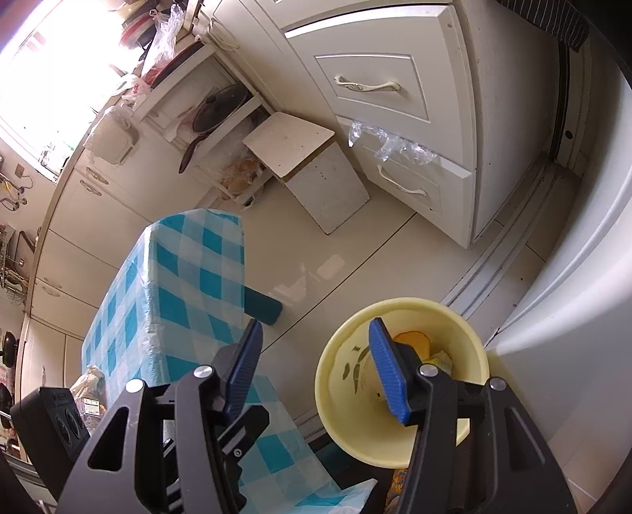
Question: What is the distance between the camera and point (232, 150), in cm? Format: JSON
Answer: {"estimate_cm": 81.9}

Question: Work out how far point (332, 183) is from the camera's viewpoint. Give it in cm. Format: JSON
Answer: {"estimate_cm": 60.4}

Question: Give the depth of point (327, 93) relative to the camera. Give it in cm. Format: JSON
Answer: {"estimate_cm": 39.2}

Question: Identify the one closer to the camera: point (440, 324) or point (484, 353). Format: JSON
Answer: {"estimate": "point (484, 353)"}

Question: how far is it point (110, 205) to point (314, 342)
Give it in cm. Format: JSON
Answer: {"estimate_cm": 107.5}

